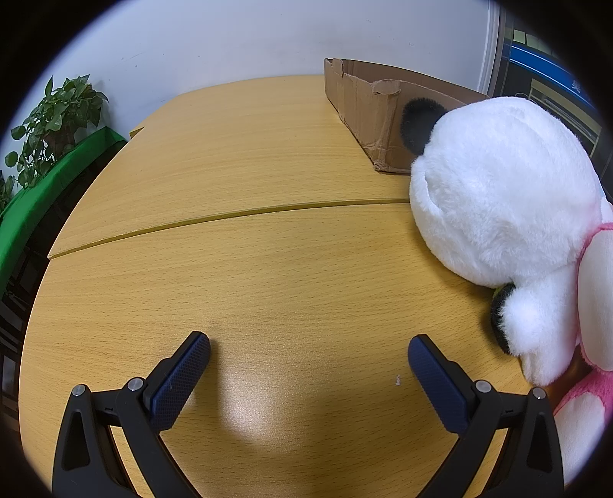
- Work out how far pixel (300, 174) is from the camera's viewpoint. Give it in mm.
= 202
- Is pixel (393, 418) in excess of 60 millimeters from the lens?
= yep
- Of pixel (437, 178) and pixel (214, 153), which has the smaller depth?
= pixel (437, 178)
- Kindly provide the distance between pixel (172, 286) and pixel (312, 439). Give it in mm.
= 122
